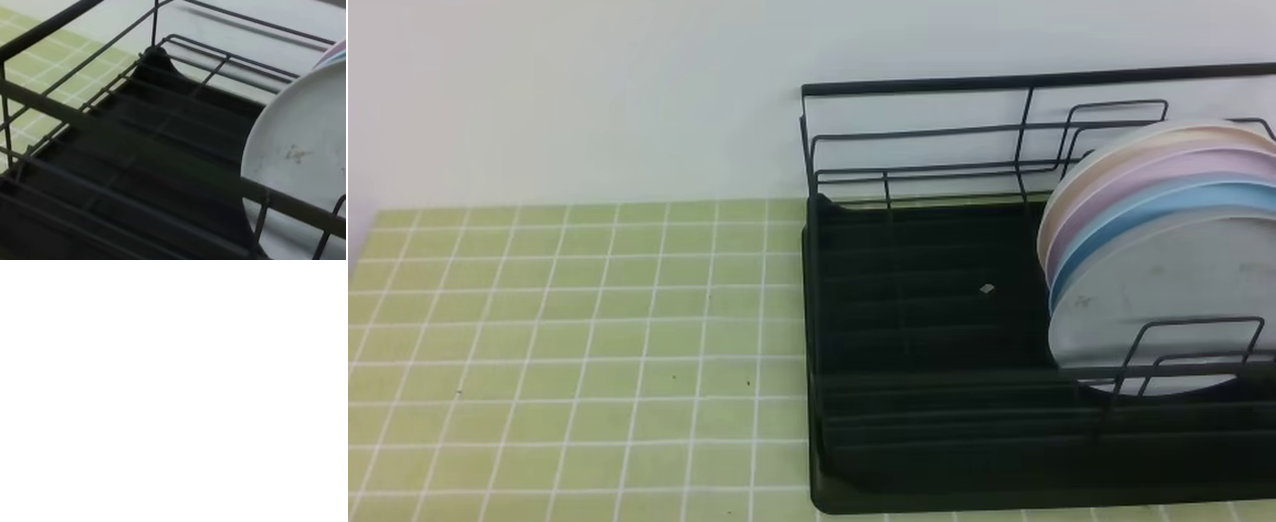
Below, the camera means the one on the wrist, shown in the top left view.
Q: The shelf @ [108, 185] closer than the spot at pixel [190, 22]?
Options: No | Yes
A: Yes
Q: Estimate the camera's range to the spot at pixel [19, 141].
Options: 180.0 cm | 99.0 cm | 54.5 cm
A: 54.5 cm
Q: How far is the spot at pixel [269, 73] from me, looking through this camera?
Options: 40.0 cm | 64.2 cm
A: 64.2 cm
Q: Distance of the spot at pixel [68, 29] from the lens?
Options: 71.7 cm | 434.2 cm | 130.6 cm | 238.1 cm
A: 71.7 cm
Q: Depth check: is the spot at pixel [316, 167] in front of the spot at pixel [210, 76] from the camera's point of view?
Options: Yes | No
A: Yes
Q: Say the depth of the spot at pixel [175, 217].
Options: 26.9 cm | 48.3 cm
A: 48.3 cm
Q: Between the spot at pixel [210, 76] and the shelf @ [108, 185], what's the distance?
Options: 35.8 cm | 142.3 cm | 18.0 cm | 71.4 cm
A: 18.0 cm
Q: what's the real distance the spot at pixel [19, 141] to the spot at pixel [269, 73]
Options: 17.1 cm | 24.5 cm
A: 24.5 cm
